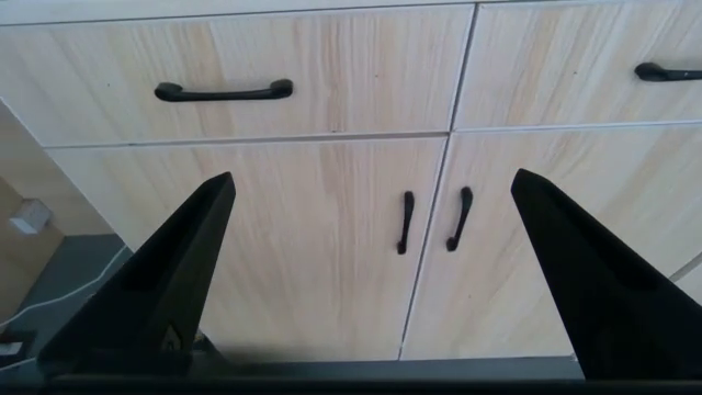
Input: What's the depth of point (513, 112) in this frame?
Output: ~36.2 centimeters
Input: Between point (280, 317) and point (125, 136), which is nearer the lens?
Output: point (125, 136)
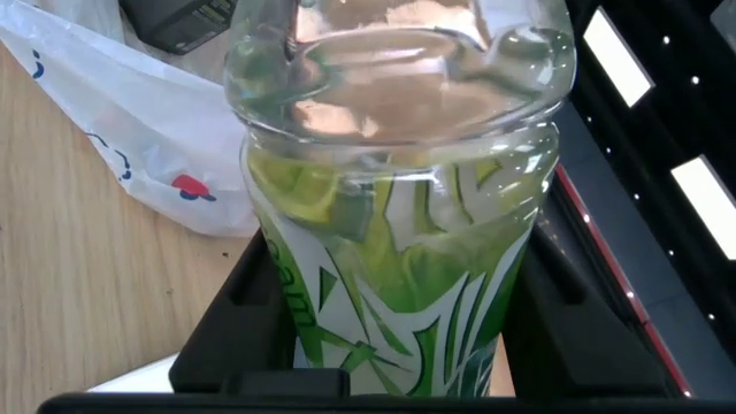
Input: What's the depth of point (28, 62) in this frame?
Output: ~13.9 centimeters
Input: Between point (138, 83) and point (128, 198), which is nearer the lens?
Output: point (138, 83)
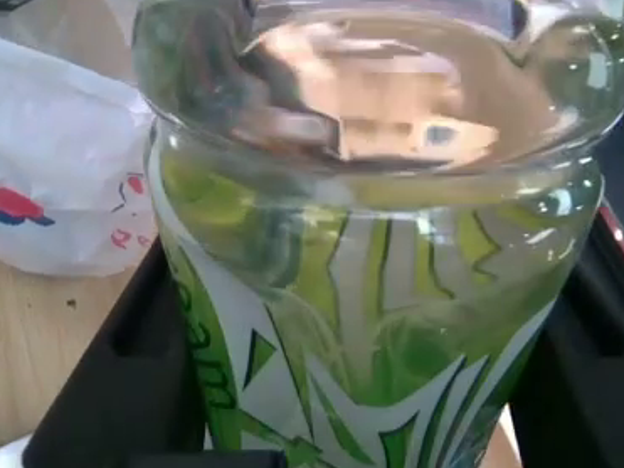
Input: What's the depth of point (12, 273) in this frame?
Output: ~22.5 centimeters
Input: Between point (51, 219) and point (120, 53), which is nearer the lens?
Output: point (51, 219)
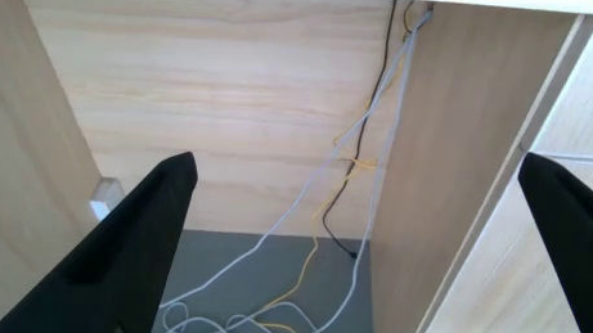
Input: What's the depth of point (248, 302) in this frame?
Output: ~120.3 centimeters
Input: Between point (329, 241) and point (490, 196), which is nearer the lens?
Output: point (490, 196)
